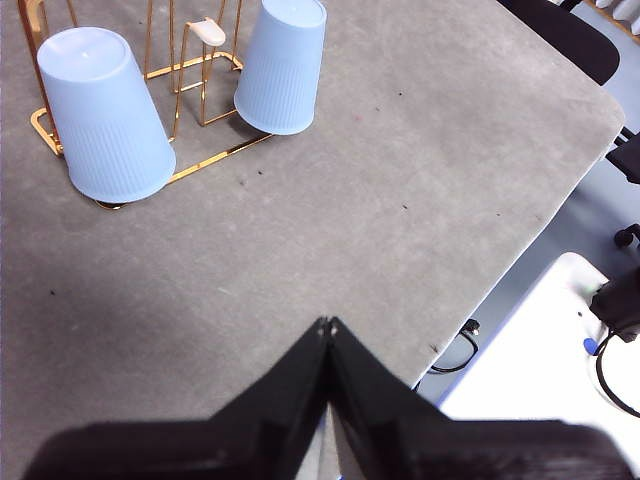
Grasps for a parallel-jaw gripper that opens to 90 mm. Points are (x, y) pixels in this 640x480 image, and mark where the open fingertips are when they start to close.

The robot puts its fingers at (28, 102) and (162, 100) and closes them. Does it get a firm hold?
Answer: Yes

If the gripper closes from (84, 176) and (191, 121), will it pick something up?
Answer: No

